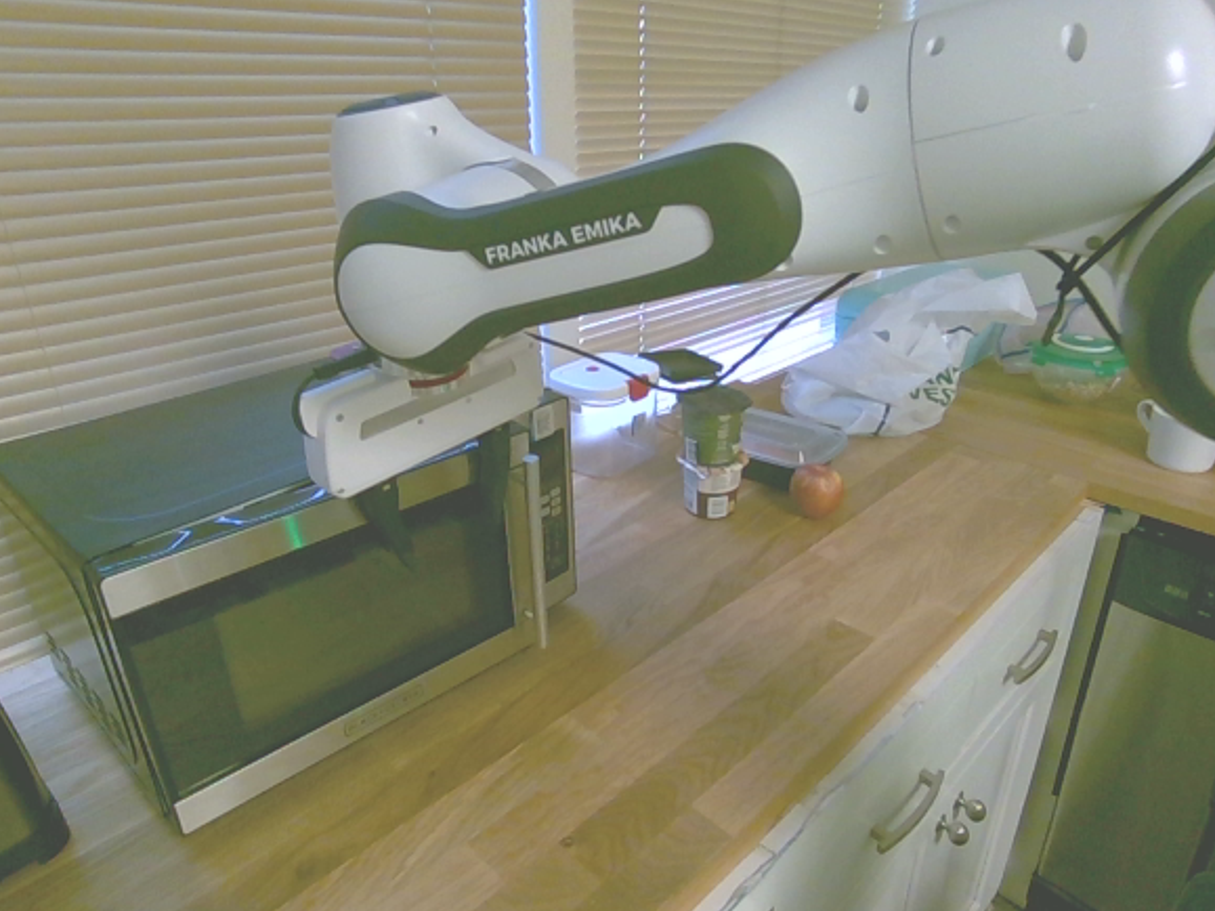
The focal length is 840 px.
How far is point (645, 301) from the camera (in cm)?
39.6
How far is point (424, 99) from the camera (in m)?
0.510
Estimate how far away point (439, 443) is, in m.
0.636
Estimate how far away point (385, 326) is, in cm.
43.8
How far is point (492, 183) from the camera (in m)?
0.476
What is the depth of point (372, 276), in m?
0.428
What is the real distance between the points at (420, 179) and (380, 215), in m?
0.098
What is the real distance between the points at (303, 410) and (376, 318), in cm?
15.2
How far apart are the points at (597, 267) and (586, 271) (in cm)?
0.6
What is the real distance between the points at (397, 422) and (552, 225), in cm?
26.3
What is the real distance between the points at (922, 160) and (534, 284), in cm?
18.2
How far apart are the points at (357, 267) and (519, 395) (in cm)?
25.8
